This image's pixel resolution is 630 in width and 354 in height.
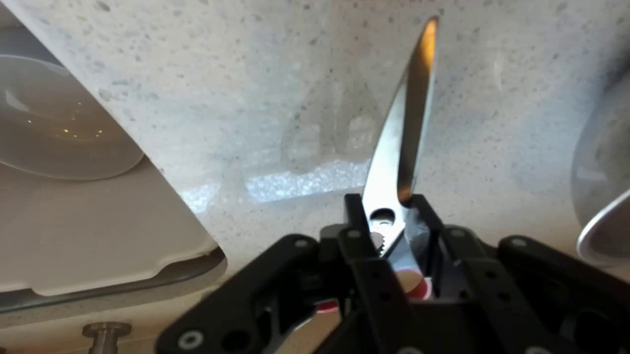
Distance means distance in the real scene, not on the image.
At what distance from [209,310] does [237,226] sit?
196 millimetres

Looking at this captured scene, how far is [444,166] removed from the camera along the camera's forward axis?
0.252m

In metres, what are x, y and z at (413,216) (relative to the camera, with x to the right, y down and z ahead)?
(0.041, 0.016, 0.154)

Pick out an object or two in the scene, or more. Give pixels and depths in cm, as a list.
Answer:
- scissors (389, 171): 15.7 cm

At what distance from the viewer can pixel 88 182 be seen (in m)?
0.436

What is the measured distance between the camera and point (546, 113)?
219 millimetres

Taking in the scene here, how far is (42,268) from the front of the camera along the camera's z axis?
38.7 cm

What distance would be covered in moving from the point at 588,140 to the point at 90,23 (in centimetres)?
23.3

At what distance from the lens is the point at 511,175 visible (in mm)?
275

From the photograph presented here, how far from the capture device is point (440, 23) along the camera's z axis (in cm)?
15.7

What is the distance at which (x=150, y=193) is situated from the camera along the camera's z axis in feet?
1.361

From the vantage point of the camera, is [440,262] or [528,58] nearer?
[440,262]

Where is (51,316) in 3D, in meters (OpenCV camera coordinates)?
(-0.293, 0.153, 0.399)

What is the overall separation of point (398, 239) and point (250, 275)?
0.092 m

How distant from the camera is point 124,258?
38.4 centimetres

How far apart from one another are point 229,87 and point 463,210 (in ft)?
0.754

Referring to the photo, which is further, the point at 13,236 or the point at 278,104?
the point at 13,236
